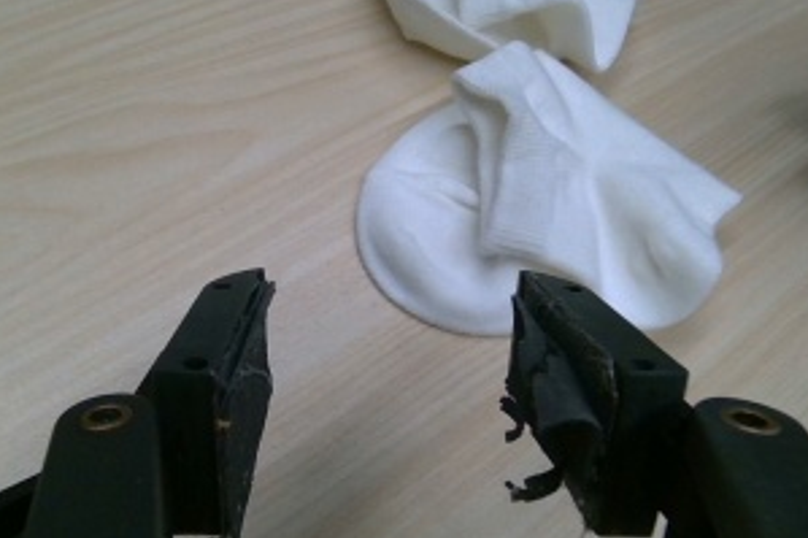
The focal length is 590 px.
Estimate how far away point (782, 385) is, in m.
0.16
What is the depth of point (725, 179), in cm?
20.0
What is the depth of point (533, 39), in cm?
20.6
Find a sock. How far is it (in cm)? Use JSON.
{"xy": [468, 9], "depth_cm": 20.2}
